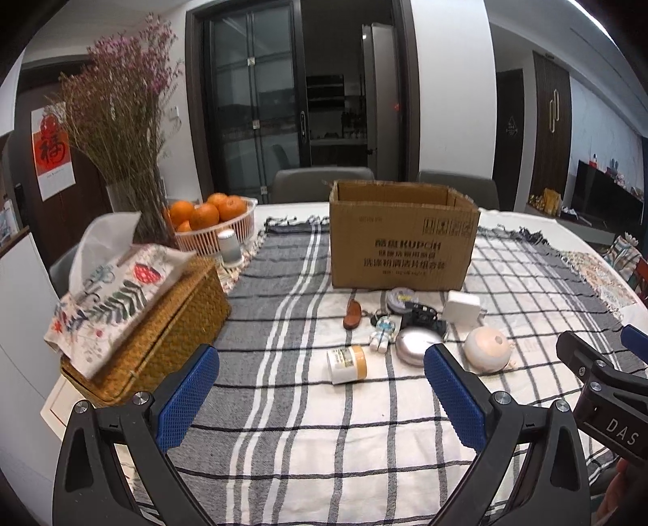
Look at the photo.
Operator: What's the range from the camera to the black gadget at (421, 317) in centimetres?
Robot: Approximately 31.1 centimetres.
Operator: How do the white-and-yellow jar at (346, 364) and the white adapter at (462, 307) compare, which is closer to the camera?
Robot: The white-and-yellow jar.
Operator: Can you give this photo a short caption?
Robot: Robot grippers reach toward a dining table with a cardboard box, oranges and small household items.
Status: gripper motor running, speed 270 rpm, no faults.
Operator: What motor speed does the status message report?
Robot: The status message reports a motor speed of 270 rpm.
Operator: Given the spot at (464, 231) and the wicker tissue box at (161, 319), return the one closer to the camera.
Robot: The wicker tissue box at (161, 319).
Operator: From where the camera is, is the open cardboard box at (403, 238) the more distant one compared to the point at (415, 346)? Reply YES or NO.
Robot: YES.
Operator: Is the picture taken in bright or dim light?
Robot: Bright indoor light.
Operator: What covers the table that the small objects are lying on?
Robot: A grey and white checked tablecloth with a fringe covers it.
